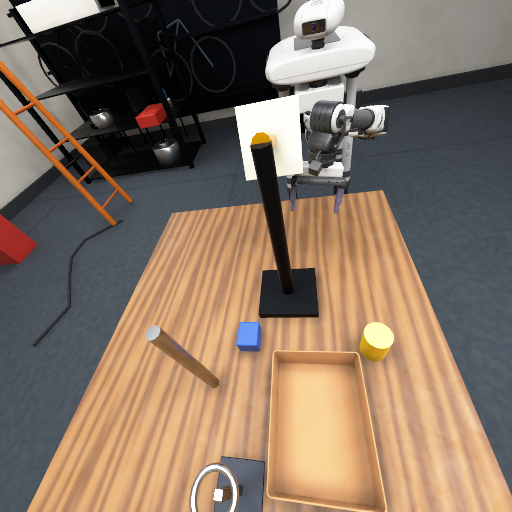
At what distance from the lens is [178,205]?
2861 mm

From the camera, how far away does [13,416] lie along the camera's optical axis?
1589mm

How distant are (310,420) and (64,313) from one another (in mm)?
2341

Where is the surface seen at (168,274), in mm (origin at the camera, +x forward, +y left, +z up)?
(963, 348, -74)

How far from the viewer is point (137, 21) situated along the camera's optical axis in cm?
300.7

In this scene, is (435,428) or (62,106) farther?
(62,106)

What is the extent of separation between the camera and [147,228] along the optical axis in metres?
2.680

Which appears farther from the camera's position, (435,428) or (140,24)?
(140,24)

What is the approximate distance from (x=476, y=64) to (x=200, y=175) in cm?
400.9

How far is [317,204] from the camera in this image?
1.060 meters

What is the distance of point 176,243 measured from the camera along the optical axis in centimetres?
107.8

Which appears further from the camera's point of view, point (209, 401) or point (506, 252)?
point (506, 252)

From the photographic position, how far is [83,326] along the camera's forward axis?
1962mm

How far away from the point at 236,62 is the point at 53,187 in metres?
3.480

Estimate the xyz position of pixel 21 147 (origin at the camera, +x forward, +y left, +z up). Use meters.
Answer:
(3.742, 3.626, 1.678)

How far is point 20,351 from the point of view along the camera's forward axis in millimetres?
1924

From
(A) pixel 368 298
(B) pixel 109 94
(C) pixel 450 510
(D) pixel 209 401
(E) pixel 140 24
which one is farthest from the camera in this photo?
(B) pixel 109 94

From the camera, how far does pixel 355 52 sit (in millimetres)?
904

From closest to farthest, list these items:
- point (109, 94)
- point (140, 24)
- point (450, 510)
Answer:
point (450, 510), point (140, 24), point (109, 94)

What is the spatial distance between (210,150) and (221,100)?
2.525 ft

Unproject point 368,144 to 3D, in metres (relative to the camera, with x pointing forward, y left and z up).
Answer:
(2.904, -1.350, 1.338)

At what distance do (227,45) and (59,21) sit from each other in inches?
70.55

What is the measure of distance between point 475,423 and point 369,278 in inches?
15.65
